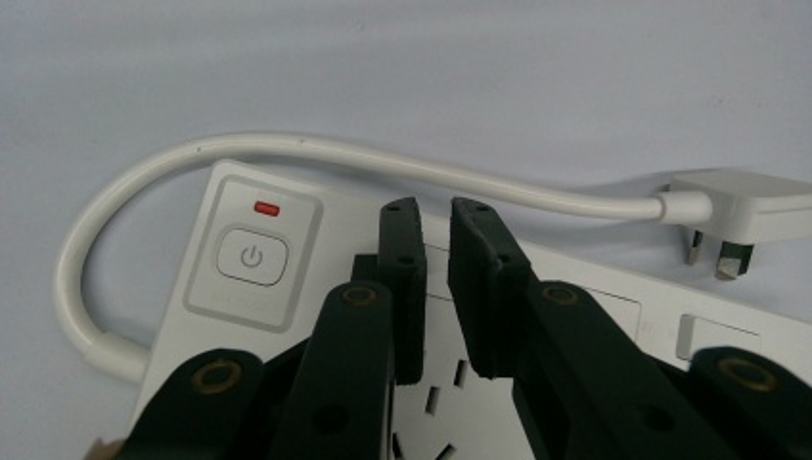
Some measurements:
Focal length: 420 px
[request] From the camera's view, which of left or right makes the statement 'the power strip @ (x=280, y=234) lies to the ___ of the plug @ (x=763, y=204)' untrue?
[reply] Right.
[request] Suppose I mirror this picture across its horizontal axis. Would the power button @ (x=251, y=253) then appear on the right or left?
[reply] Left.
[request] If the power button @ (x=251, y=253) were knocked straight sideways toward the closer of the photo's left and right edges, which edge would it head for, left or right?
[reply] Left.
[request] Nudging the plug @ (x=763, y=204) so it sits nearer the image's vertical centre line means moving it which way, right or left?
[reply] Left.
